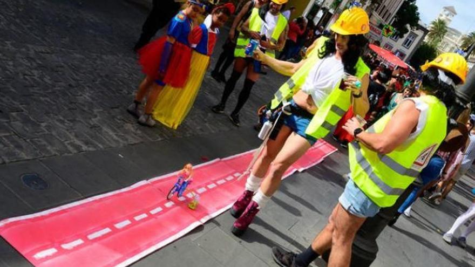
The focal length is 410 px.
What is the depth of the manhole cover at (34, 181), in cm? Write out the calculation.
Edge pixels: (21, 180), (46, 182)
True span ≈ 19.3 cm
Span in the image = √((46 - 21)² + (182 - 180)²) = 25 px
Distance from the camera = focal length · true span / span in the image = 410 · 19.3 / 25 = 316.5 cm
